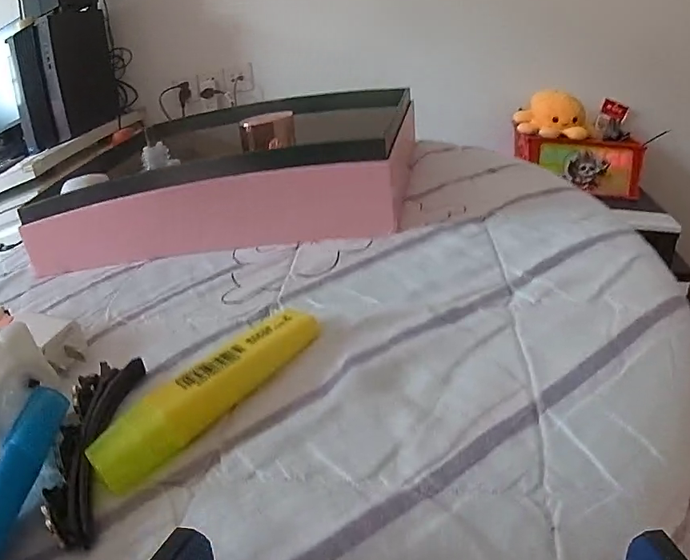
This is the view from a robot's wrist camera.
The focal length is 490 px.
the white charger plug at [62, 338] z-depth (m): 0.22
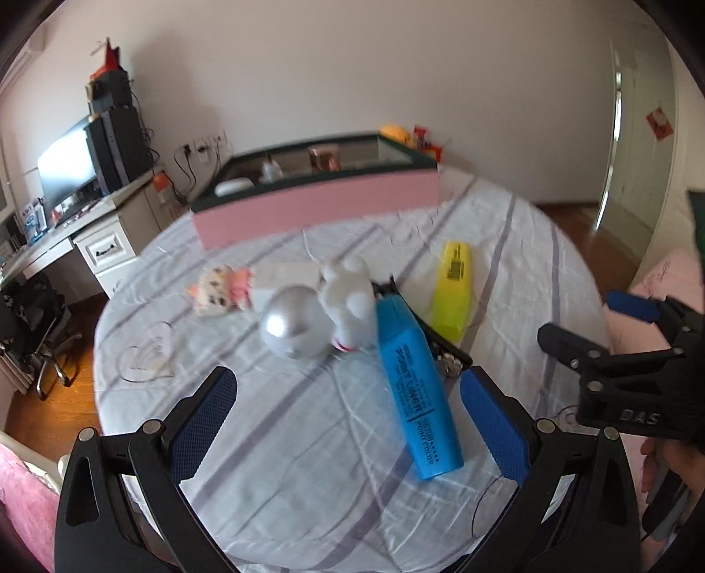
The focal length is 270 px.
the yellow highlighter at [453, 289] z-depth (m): 0.17
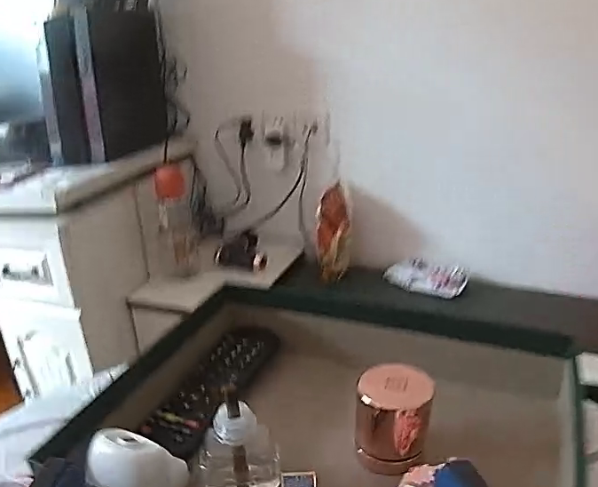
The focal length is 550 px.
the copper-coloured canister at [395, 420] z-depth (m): 0.29
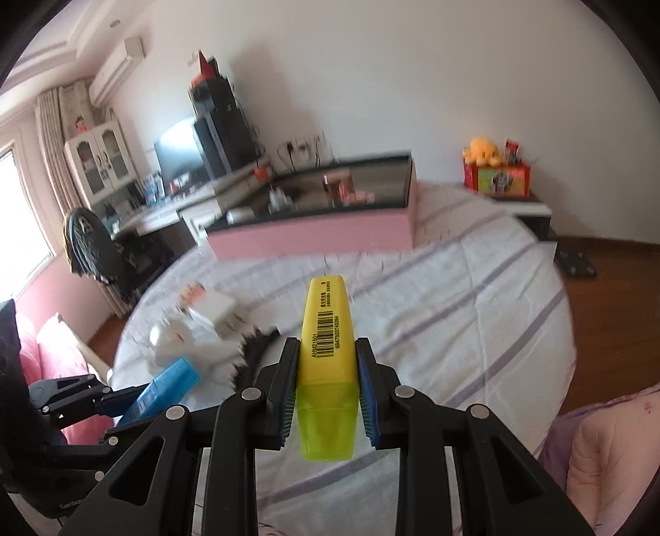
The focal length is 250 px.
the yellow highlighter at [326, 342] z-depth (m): 0.11
